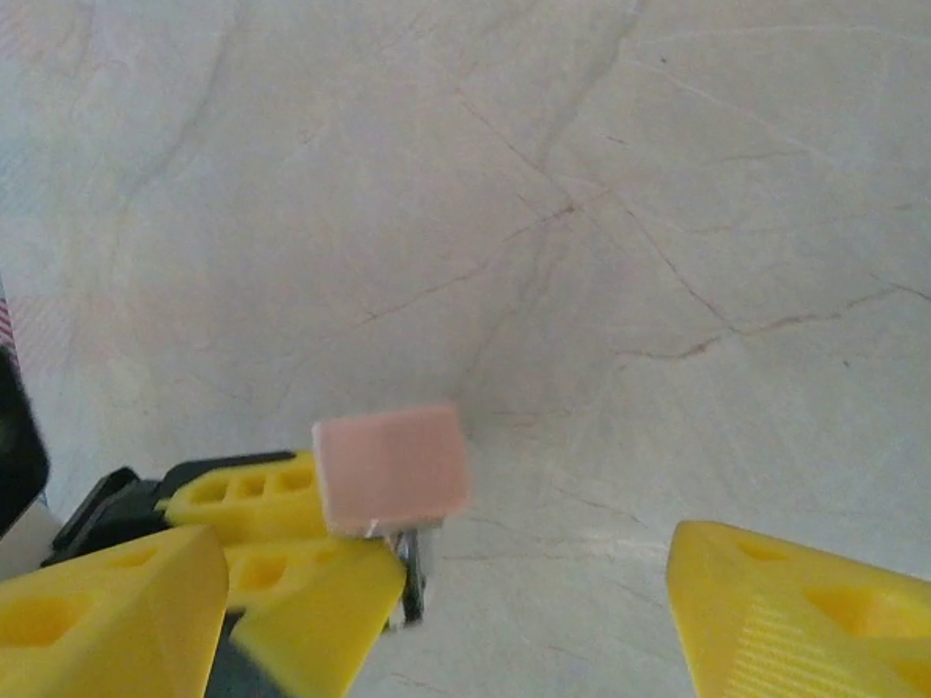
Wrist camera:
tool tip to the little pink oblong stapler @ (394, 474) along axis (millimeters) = 33
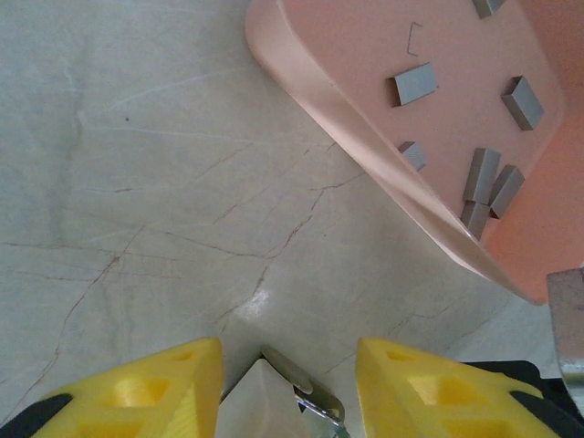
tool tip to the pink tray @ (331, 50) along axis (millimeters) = 85
